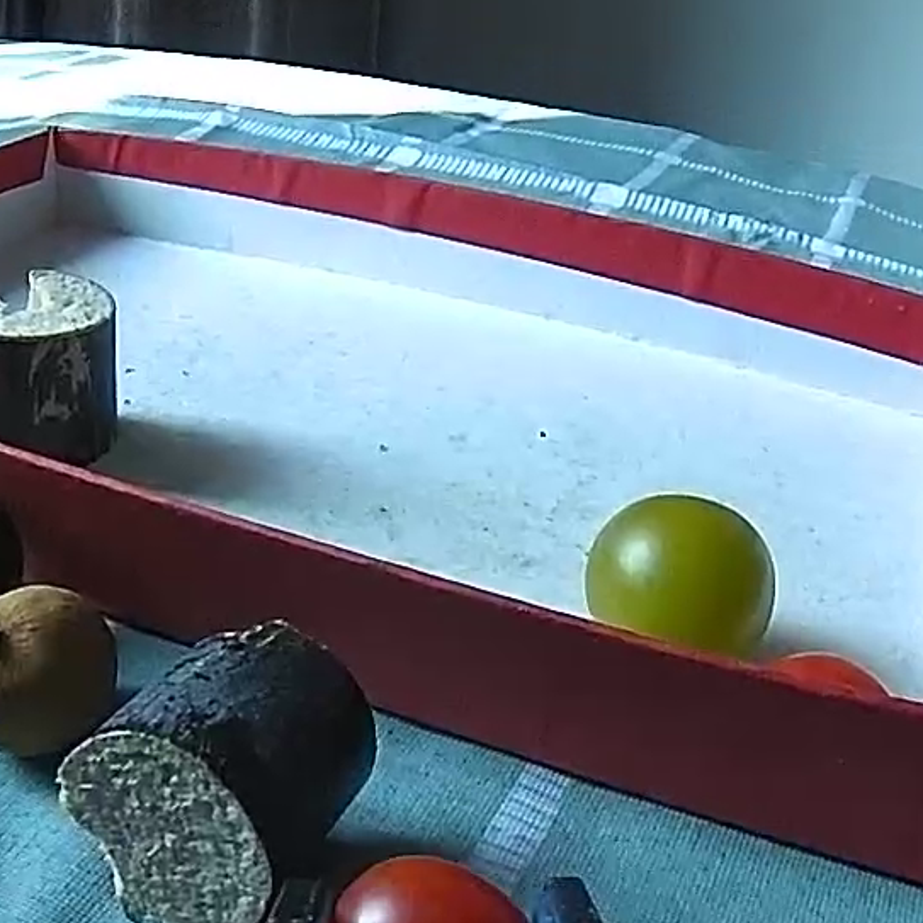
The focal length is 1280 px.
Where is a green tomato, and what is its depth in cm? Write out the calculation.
Position in the image: (679, 571)
Opposite edges: (592, 541), (774, 597)
Apparent size = √((774 - 592)² + (597 - 541)²) = 190 px
Actual size ≈ 3.3 cm
Distance from the camera = focal length × actual size / apparent size = 1280 × 3.3 / 190 = 22.2 cm
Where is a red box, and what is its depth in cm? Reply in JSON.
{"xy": [869, 782], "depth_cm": 18.5}
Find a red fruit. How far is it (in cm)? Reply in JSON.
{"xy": [820, 673], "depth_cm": 19.5}
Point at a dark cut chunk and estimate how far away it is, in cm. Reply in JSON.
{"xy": [225, 775], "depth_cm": 16.1}
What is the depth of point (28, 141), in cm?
38.7
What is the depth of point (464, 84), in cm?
129.4
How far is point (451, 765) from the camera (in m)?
0.21
